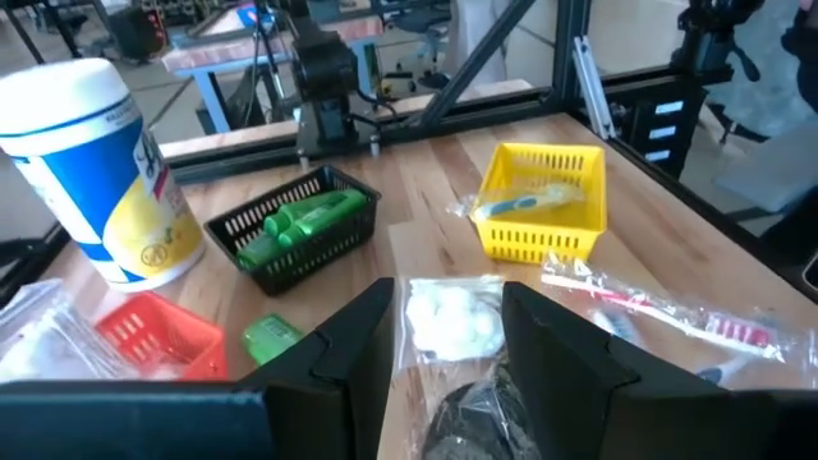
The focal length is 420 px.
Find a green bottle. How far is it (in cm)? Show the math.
Location: (348, 202)
Edges: (279, 239), (362, 193)
Size in the image = √((362 − 279)² + (239 − 193)²) = 95 px
Physical size ≈ 9.6 cm
Distance = focal length × physical size ÷ size in the image = 420 × 9.6 ÷ 95 = 42.4 cm
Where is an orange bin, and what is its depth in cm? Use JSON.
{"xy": [155, 331], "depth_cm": 35.0}
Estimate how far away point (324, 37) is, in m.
0.57
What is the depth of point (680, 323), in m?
0.29
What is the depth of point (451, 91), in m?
0.61
